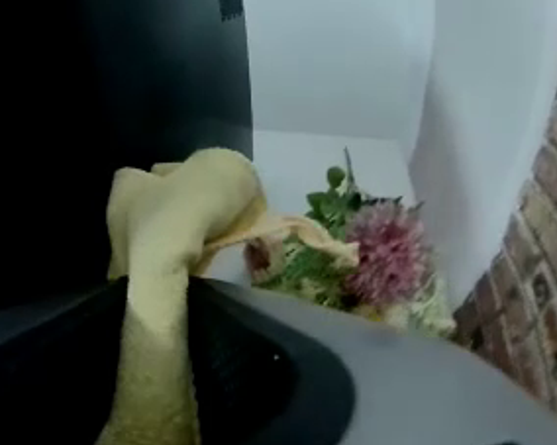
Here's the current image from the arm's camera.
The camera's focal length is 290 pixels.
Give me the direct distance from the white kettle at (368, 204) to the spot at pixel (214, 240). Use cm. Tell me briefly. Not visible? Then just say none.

none

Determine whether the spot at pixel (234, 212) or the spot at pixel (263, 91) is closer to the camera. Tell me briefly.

The spot at pixel (234, 212) is closest.

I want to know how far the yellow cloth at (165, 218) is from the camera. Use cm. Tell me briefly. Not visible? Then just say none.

Close to 10.9cm.

